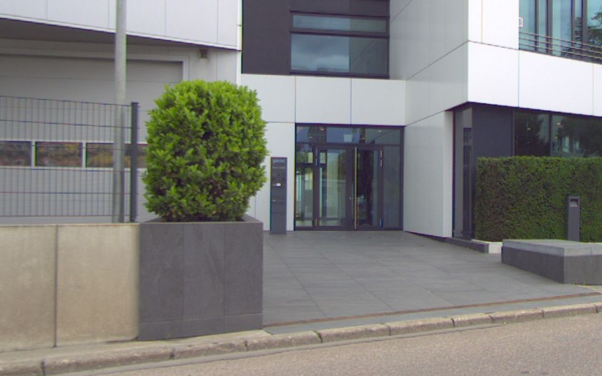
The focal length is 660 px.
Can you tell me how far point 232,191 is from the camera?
22.5 feet

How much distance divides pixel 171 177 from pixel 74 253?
3.87 ft

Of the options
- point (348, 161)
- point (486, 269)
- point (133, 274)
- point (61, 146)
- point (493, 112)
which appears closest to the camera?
point (133, 274)

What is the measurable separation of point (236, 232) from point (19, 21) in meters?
9.37

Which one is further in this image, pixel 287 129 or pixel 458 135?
pixel 287 129

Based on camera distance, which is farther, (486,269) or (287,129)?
(287,129)

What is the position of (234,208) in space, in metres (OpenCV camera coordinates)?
(-0.72, 0.22, 7.34)

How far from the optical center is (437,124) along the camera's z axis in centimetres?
1678

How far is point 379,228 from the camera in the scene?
748 inches

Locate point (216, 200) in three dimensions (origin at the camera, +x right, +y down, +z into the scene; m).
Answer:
(-1.06, 0.15, 8.48)

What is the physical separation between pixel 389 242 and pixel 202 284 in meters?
9.18

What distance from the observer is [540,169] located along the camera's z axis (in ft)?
47.3

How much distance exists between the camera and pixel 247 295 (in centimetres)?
683

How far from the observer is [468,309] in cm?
773

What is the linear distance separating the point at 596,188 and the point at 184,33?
955 centimetres

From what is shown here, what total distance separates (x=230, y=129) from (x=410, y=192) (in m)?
13.7

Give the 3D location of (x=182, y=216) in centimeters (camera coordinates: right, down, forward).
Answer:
(-119, 27, 678)

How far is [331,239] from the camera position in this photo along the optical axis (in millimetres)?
15557

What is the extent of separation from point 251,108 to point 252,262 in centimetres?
158

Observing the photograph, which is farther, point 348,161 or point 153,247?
point 348,161

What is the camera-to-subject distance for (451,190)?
16.5m

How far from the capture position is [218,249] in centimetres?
667

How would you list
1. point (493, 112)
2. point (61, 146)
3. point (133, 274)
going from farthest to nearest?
point (61, 146), point (493, 112), point (133, 274)
